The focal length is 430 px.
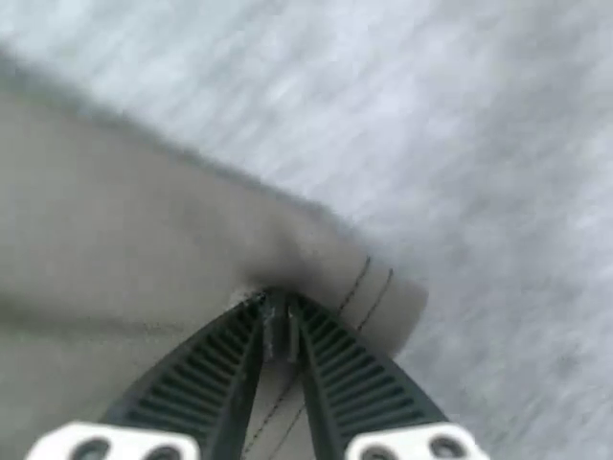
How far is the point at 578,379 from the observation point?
14.6 cm

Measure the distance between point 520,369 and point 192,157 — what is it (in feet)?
0.40

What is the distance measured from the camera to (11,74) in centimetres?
10.0

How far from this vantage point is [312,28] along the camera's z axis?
109 mm

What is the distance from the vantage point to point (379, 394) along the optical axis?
0.09 meters

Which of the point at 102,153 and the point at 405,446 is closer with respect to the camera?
the point at 405,446

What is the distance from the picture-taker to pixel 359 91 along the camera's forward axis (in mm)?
114

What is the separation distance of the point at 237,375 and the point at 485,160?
0.09 meters

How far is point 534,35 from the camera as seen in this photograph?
0.390ft

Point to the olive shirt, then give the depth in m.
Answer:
[145,241], 0.113 m

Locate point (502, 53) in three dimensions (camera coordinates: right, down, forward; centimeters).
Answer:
(5.1, -4.8, 11.8)

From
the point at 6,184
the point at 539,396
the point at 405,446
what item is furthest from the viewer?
the point at 539,396

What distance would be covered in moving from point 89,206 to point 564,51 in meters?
0.14

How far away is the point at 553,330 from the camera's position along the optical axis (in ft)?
0.46

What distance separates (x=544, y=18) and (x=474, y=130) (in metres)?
0.04

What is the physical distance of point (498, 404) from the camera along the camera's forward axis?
0.14 meters

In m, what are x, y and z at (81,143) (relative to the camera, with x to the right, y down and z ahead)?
(-0.059, -0.022, 0.108)

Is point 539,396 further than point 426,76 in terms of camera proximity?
Yes
